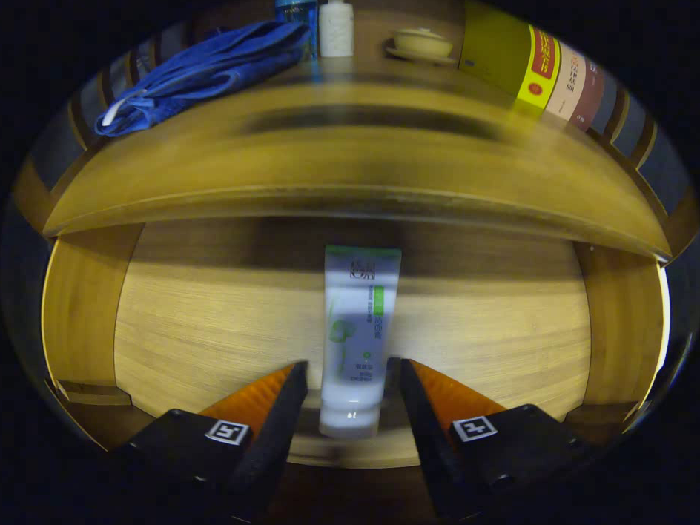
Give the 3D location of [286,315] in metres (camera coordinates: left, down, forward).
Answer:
(0.044, 0.042, 0.157)

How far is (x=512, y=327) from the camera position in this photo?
0.499 feet

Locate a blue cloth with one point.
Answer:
(206, 70)

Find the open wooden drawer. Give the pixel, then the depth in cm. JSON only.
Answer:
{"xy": [206, 314], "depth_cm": 15.7}

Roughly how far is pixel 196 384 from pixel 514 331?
26.2 cm

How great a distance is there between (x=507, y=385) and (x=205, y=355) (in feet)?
0.796

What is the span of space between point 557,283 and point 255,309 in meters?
0.266

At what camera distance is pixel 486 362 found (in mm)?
143

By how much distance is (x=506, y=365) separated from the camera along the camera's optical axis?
141mm

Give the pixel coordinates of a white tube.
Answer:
(357,330)

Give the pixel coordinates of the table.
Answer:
[354,167]

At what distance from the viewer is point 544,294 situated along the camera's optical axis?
0.159 m

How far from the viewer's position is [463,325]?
15.4cm

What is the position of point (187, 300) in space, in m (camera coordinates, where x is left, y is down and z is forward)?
(0.134, 0.035, 0.161)

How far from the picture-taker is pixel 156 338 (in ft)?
0.489

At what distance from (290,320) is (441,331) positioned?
0.106m

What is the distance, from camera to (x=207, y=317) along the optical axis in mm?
157

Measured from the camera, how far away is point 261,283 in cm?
16.3
